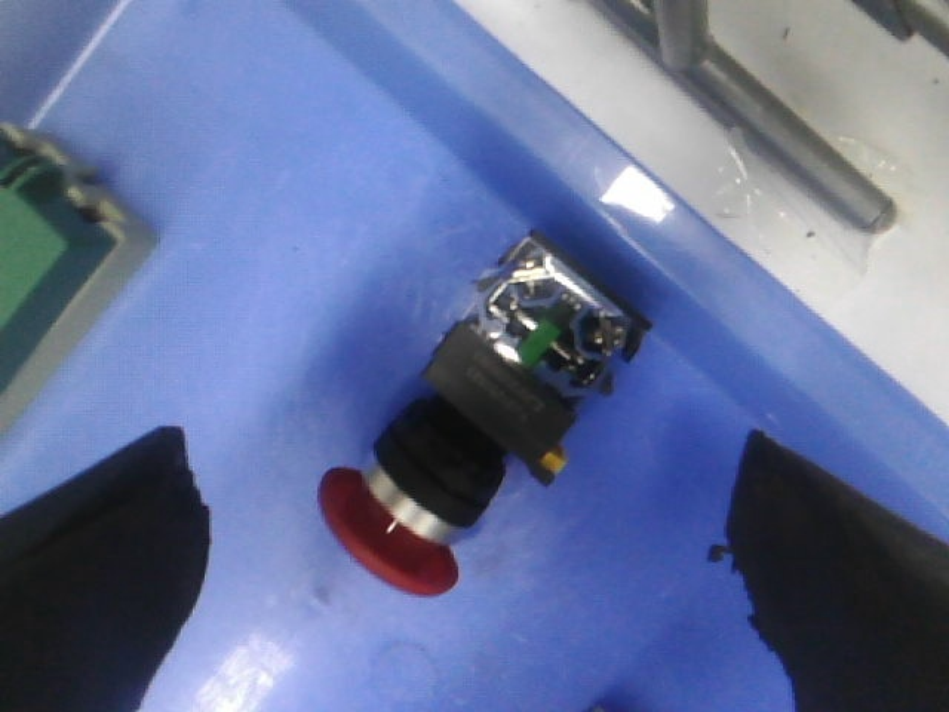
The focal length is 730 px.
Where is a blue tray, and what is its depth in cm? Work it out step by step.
Location: (331, 162)
Edge pixels: (70, 356), (862, 356)
Size in the image = 862 - 70 = 792 px
Actual size ≈ 19.6 cm
Distance from the camera = focal length * actual size / size in the image = 730 * 19.6 / 792 = 18.1 cm
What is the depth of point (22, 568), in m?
0.06
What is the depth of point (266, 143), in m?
0.19
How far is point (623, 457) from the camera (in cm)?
18.1
